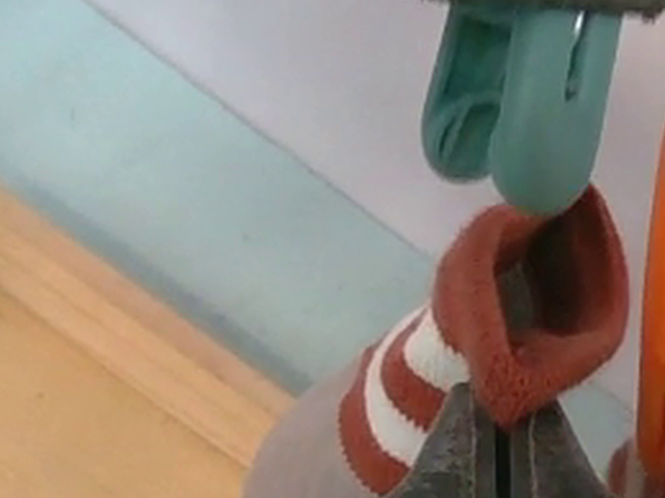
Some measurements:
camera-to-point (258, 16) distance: 649 mm
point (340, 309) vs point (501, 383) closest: point (501, 383)
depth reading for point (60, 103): 655 mm
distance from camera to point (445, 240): 643 mm
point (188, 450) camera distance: 524 mm
